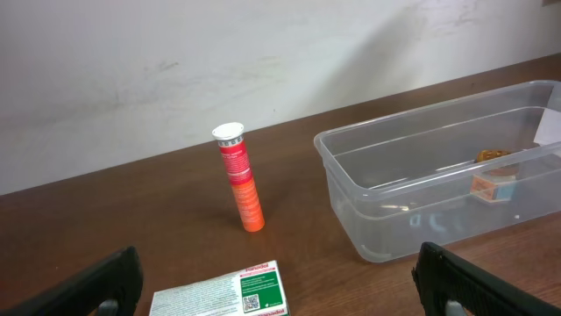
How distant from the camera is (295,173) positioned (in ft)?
1.51

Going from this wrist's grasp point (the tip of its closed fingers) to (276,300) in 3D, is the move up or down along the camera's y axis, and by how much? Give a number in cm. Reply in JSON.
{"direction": "down", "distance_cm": 8.7}

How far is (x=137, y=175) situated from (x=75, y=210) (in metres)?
0.11

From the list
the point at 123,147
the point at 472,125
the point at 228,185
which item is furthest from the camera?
the point at 123,147

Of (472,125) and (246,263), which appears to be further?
(472,125)

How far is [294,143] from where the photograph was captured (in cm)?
54.9

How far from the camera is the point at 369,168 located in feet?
1.23

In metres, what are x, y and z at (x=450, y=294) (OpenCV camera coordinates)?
(0.046, 0.037, 0.077)

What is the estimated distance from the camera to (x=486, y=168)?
0.799ft

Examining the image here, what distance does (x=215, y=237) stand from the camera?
1.191ft

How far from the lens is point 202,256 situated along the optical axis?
33.8 cm

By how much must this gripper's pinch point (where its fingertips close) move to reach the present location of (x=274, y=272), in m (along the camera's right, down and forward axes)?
(-0.005, 0.072, 0.170)

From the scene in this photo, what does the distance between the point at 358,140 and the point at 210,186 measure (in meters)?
0.25

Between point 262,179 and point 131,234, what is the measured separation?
204 mm

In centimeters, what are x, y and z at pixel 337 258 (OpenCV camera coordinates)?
(6.0, 10.6, 30.2)

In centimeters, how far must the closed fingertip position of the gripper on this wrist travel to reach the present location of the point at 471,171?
22.0

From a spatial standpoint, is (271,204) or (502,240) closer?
(502,240)

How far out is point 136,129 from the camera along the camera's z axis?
589 mm

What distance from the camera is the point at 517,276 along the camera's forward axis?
25.2cm

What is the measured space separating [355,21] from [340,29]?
36mm

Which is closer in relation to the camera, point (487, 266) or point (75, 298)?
point (75, 298)

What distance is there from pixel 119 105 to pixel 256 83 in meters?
0.28

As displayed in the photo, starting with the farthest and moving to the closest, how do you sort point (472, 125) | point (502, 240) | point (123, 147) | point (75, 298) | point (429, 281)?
point (123, 147) > point (472, 125) > point (502, 240) > point (429, 281) > point (75, 298)

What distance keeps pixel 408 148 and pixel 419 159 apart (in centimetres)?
2.7

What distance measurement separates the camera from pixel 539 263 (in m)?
0.26

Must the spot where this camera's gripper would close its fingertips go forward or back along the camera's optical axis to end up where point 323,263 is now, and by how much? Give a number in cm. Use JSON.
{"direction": "forward", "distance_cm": 20.5}

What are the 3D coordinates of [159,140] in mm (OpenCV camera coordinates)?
(-261, -38, 611)
